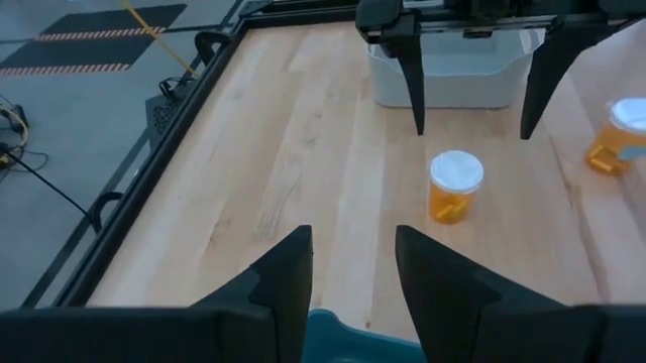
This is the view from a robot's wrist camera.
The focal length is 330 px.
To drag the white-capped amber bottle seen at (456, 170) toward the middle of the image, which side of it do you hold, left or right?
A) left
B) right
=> A
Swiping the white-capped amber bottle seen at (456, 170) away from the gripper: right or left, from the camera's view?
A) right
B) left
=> A
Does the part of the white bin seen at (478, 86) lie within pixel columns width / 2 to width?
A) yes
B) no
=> A
